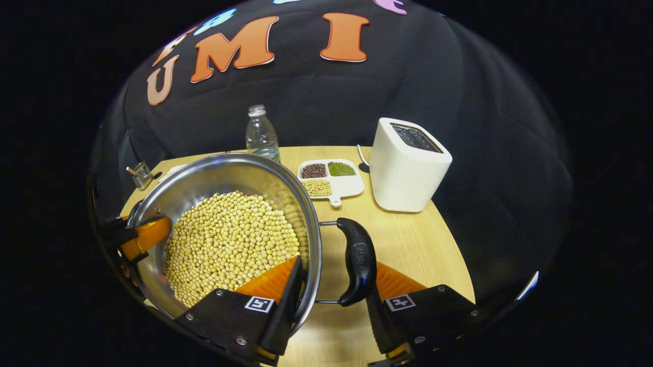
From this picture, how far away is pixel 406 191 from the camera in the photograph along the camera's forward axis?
0.278m

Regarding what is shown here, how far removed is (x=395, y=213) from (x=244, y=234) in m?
0.287

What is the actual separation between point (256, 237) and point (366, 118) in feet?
1.932

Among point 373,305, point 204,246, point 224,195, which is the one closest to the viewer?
point 373,305

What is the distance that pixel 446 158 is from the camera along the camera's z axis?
0.226 m

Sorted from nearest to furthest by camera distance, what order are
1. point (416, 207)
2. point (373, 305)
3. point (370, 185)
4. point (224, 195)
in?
point (373, 305) → point (224, 195) → point (416, 207) → point (370, 185)

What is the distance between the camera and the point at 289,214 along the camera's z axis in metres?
0.176

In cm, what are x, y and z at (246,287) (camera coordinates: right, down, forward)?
(-4.8, 6.7, 7.0)

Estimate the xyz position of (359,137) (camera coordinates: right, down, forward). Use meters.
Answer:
(0.130, -0.230, 0.631)

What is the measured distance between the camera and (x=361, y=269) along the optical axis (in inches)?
3.60

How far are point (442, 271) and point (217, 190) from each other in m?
0.405

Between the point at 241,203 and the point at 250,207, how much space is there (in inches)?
0.61

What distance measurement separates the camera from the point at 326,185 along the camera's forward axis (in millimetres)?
369

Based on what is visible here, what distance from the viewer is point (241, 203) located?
196 millimetres

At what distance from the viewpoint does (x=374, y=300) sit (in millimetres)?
67

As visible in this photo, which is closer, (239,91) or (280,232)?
(280,232)

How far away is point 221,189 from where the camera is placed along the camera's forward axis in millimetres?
203

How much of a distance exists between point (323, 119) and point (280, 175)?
0.490 meters

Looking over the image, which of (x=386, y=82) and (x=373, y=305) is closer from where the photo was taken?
(x=373, y=305)

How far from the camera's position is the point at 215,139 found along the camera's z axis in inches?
21.84

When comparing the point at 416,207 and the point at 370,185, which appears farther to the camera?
the point at 370,185

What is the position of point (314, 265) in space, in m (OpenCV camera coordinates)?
(-0.008, 0.055, 0.092)

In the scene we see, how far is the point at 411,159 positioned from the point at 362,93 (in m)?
0.418
